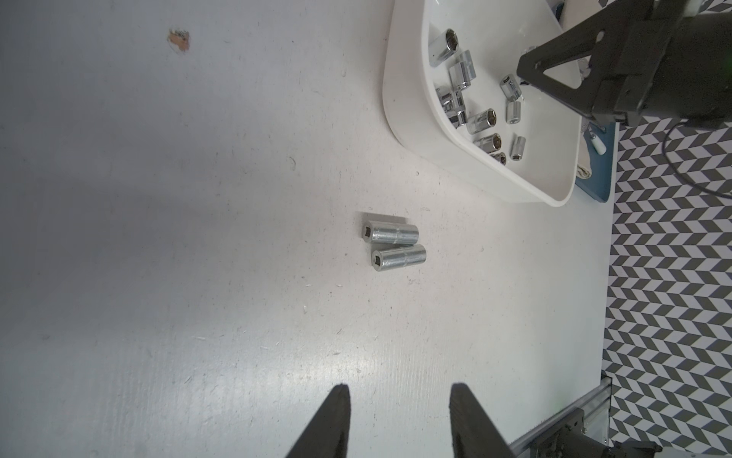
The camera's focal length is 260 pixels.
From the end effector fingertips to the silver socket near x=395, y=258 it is 124 mm.
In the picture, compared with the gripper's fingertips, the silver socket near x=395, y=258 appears higher.
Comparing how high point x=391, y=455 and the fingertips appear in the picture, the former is lower.
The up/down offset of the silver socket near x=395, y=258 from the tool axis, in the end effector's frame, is 21 mm down.
